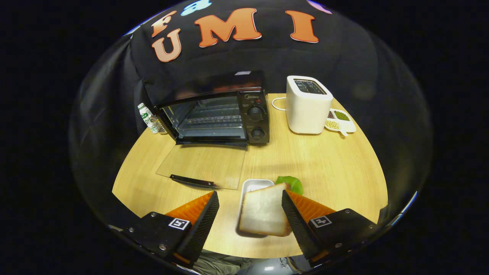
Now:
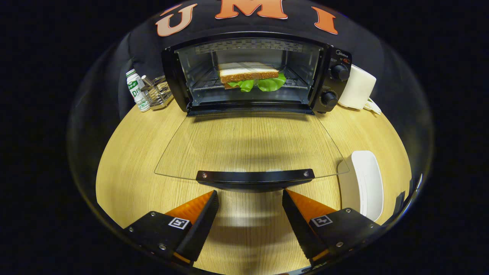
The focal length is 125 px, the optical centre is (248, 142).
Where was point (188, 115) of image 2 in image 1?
[176, 144]
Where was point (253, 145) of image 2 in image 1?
[204, 165]
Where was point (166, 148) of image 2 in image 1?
[165, 162]
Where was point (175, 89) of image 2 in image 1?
[167, 129]
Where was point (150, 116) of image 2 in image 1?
[159, 138]
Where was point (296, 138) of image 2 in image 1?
[230, 163]
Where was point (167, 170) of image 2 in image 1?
[163, 173]
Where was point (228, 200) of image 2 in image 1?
[184, 190]
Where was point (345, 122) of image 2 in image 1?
[287, 148]
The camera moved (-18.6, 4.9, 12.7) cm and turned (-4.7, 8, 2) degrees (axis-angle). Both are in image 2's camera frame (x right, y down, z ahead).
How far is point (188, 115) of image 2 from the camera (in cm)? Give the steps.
In image 1: (176, 144)
Lens distortion: too large to triangulate
Depth by eye ≈ 23.1 cm
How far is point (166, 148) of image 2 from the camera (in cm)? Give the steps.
In image 1: (165, 162)
Lens distortion: too large to triangulate
Depth by eye ≈ 21.0 cm
